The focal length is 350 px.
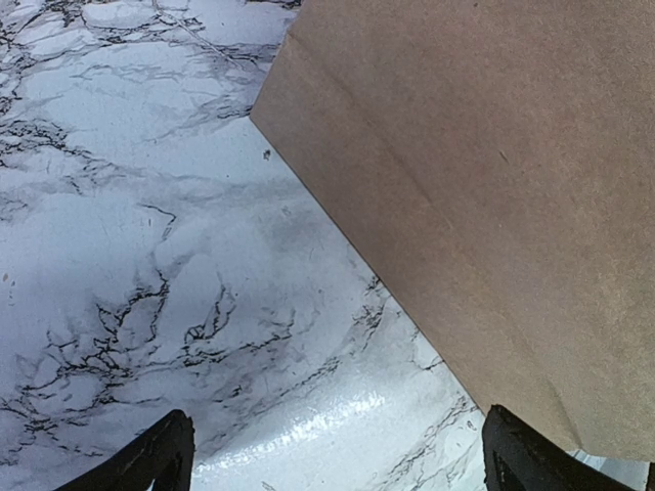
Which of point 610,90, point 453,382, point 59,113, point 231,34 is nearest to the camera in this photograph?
point 610,90

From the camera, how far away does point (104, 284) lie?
0.368 ft

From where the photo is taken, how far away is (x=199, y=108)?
0.14 meters

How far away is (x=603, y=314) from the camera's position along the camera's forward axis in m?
0.09

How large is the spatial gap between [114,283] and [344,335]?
0.335 ft

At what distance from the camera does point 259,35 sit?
0.16 m

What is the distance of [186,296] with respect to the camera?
12.7 cm

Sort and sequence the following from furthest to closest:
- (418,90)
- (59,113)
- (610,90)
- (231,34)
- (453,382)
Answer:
(453,382) > (231,34) > (59,113) > (418,90) > (610,90)

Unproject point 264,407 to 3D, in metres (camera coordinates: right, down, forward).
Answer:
(-0.029, 0.065, 0.134)

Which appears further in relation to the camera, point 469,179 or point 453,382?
point 453,382

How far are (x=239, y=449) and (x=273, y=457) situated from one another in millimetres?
16

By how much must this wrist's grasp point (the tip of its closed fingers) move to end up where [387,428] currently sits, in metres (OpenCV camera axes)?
(0.026, 0.036, 0.066)

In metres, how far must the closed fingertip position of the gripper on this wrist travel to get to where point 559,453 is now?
0.06

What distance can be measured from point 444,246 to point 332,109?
0.206 ft

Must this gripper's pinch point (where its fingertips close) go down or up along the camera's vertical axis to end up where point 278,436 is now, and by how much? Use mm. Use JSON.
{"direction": "down", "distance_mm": 27}

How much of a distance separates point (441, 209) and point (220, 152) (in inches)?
3.77

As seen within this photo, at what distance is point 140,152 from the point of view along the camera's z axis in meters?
0.12

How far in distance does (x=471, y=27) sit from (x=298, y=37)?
58 millimetres

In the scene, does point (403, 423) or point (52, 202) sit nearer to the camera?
point (52, 202)

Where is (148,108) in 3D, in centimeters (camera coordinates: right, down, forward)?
(-8.2, -6.3, 12.9)

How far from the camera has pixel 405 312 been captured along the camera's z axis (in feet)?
0.57

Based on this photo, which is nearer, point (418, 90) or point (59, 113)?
point (418, 90)

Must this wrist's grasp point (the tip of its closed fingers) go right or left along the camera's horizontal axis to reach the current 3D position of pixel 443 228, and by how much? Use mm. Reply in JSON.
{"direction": "right", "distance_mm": 37}

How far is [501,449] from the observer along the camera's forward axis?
0.255ft

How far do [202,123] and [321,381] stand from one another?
12.7cm

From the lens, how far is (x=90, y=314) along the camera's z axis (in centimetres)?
10.8

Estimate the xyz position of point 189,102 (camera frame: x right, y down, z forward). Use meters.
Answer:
(-0.066, -0.068, 0.138)
